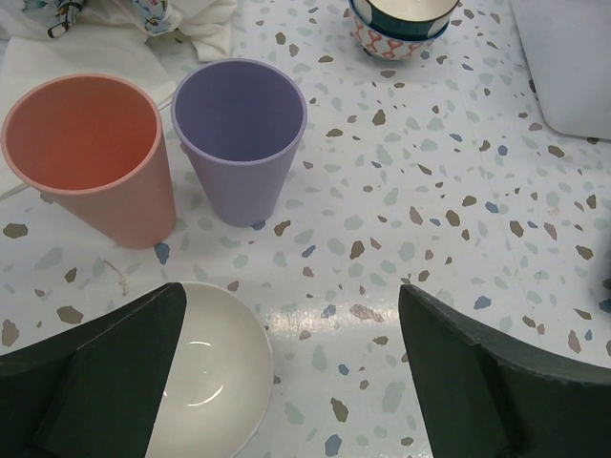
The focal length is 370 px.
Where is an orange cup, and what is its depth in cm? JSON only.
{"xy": [83, 142], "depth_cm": 26.6}
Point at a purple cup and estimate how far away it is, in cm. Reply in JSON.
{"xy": [239, 110], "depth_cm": 28.8}
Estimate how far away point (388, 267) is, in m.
0.35
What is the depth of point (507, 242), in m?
0.38
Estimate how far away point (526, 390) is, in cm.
6.3
